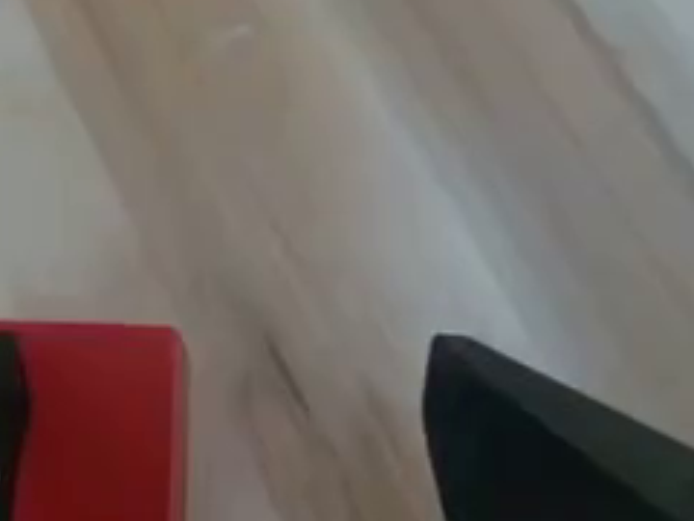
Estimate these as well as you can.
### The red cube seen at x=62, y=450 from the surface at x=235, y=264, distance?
0.039 meters

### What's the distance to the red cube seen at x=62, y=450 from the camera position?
0.103 meters

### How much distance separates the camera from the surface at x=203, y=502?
0.125 meters

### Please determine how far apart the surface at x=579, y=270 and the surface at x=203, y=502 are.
0.060 meters

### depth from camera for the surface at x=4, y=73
0.131 meters

